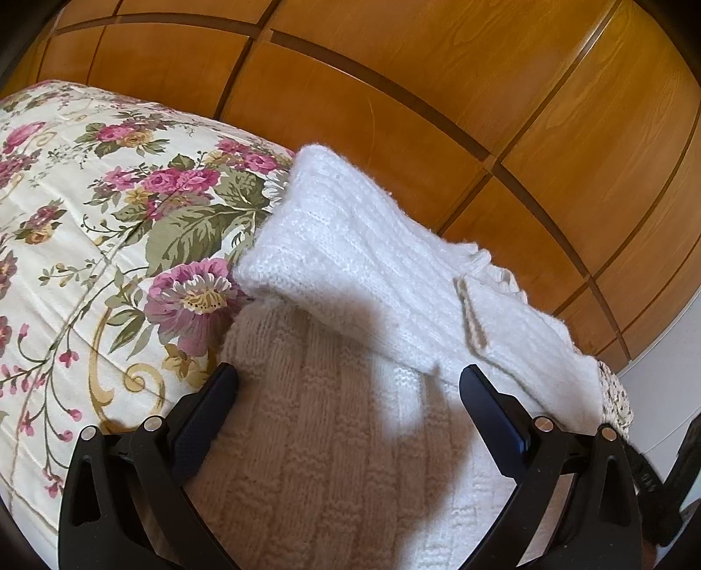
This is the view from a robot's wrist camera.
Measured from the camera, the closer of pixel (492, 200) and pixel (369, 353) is pixel (369, 353).
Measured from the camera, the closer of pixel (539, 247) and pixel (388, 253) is pixel (388, 253).
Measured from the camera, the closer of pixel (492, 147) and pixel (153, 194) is pixel (153, 194).
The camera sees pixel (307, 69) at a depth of 27 cm.
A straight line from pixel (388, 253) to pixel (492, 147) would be 30 cm long.
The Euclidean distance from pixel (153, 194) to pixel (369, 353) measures 17 cm.
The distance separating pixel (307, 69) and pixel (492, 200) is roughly 34 cm.
